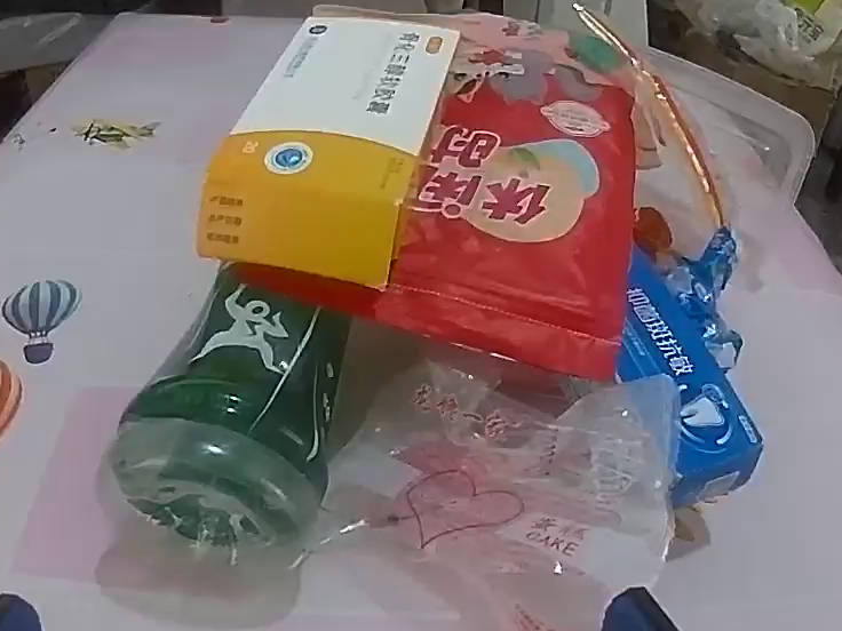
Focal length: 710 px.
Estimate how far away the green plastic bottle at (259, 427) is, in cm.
22.4
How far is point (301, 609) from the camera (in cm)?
22.6
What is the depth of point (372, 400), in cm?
25.8
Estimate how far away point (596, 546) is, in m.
0.191
